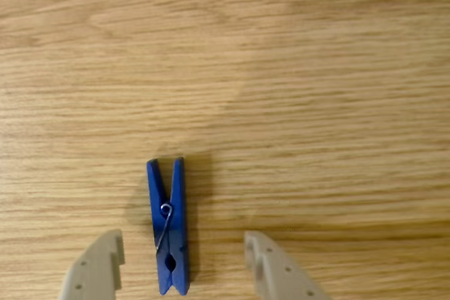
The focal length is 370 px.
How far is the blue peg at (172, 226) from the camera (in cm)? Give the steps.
True size ≈ 1.3 cm
Endpoints: (152, 228), (187, 226)
Size in the image = √((187 - 152)² + (228 - 226)²) = 35 px
Distance from the camera = focal length × true size / size in the image = 370 × 1.3 / 35 = 13.7 cm
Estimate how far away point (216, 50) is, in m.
0.129
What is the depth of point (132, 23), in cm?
13.3
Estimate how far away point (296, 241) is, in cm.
13.1
